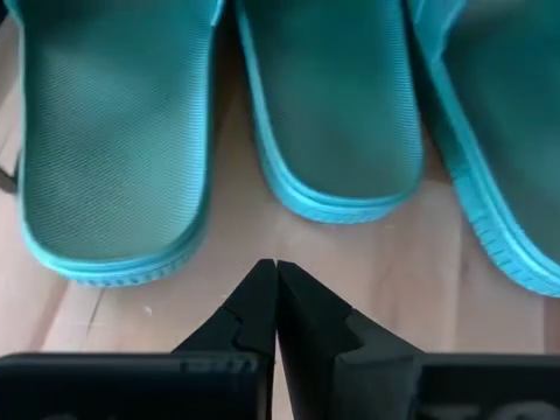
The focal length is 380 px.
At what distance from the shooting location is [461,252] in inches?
7.82

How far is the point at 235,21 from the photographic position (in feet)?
0.75

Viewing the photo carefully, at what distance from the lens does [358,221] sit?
18.3cm

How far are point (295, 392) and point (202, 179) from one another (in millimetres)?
98

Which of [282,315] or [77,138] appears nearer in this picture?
[282,315]

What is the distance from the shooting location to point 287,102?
0.599 feet

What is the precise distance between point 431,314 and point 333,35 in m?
0.15

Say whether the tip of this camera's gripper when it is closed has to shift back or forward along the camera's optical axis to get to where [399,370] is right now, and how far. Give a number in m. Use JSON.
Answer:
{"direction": "back", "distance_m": 0.067}

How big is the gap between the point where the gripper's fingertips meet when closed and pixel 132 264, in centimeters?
6.3

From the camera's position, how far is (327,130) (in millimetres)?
182

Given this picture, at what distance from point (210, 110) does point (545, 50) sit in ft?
0.61

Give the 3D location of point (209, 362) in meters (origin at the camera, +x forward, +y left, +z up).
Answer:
(0.034, 0.007, -0.014)

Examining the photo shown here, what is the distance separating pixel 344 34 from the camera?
0.20 meters

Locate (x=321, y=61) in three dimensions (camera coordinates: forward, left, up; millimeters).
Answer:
(194, -20, 75)

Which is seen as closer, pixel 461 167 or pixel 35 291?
pixel 35 291

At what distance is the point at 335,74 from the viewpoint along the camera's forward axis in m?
0.19

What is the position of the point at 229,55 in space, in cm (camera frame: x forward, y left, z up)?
(21.9, 3.0, 9.0)

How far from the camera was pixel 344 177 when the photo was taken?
0.17 m

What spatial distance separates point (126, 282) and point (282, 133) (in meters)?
0.10

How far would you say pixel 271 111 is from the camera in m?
0.18

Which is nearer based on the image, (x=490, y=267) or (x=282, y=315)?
(x=282, y=315)

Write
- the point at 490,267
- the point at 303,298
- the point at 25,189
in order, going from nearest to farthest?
the point at 303,298, the point at 25,189, the point at 490,267

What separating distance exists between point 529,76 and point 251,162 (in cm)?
15.6

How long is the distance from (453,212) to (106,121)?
17.8 centimetres

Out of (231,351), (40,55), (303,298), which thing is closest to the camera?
(231,351)

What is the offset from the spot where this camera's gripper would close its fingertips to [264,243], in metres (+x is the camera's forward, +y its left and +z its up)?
(0.074, 0.009, 0.004)

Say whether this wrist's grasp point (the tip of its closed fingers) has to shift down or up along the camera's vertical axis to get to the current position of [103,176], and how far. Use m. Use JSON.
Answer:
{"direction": "up", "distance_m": 0.034}
